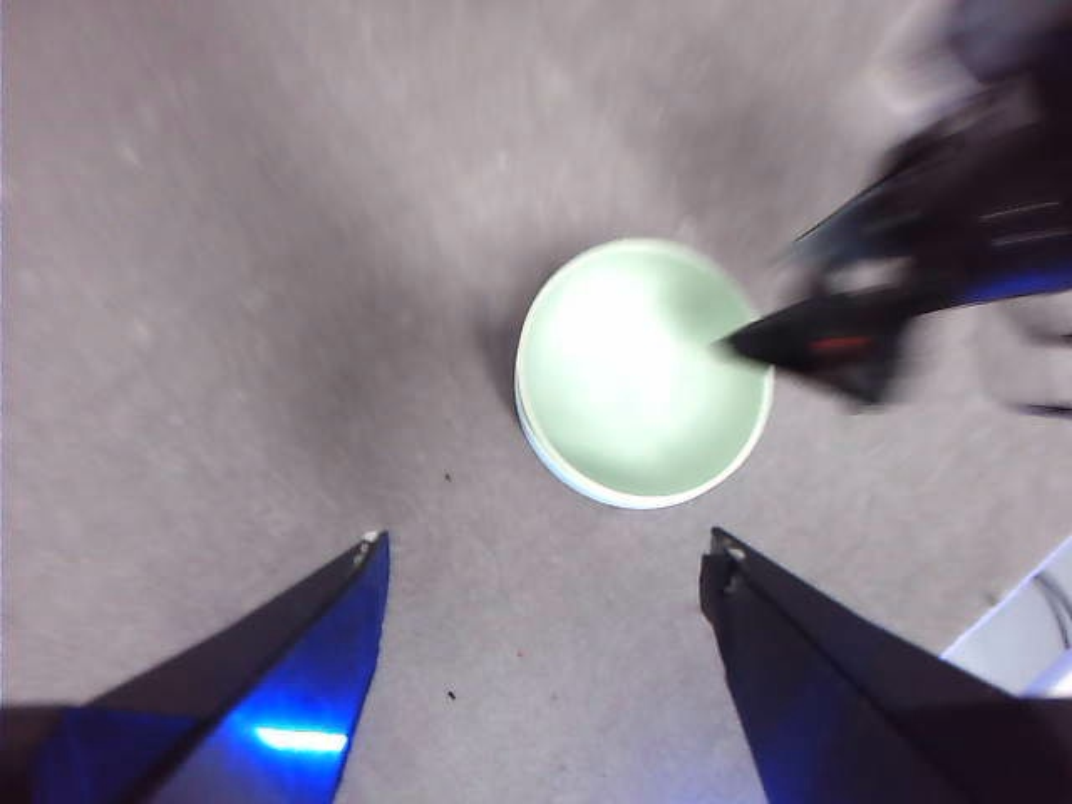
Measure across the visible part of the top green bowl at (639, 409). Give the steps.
Actual span ≈ 14.7 cm
Opposite edges: (600, 247), (678, 502)
Span in the image = √((678 - 600)² + (502 - 247)²) = 267 px
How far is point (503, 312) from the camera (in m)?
0.496
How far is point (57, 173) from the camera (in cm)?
50.8
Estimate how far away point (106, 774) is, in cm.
6.0
